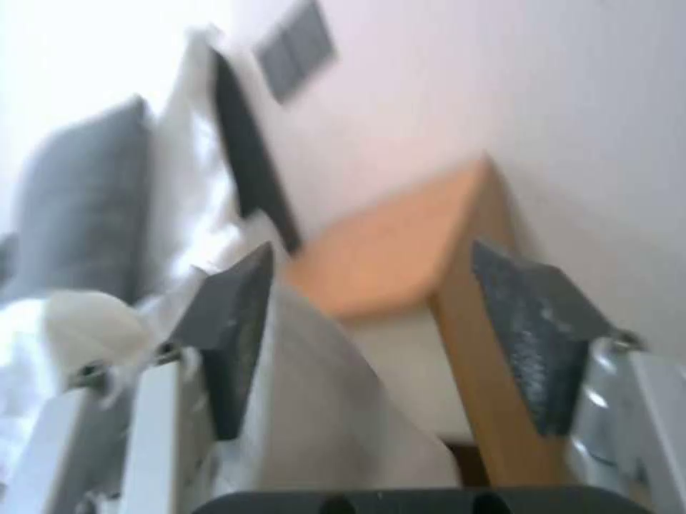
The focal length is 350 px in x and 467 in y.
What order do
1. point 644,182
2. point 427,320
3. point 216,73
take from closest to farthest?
point 427,320
point 644,182
point 216,73

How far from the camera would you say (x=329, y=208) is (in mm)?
808

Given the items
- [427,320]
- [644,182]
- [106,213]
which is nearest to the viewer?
[427,320]

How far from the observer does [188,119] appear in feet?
2.399

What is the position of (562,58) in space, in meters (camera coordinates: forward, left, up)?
(0.502, -0.318, 0.214)

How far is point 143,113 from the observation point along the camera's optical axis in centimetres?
69.3

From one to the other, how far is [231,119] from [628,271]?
0.801 meters

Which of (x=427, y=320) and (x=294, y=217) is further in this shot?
(x=294, y=217)

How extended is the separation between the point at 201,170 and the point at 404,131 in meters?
0.426

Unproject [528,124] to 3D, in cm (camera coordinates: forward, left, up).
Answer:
(55.2, -29.5, 15.6)

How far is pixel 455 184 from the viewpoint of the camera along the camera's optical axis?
56.3 centimetres

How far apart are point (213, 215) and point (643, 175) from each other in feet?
2.466

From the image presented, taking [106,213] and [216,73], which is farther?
[216,73]

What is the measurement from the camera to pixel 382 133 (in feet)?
2.222

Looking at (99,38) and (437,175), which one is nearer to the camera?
(437,175)

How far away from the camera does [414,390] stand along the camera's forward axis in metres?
0.425

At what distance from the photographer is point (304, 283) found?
0.594 m

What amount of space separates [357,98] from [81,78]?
0.957 metres

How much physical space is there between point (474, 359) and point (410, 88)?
38.4 cm

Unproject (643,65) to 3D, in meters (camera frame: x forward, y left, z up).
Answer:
(0.463, -0.403, 0.191)

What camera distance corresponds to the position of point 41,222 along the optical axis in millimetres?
583

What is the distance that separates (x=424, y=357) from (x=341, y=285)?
0.141 m

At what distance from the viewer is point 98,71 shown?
1.024m
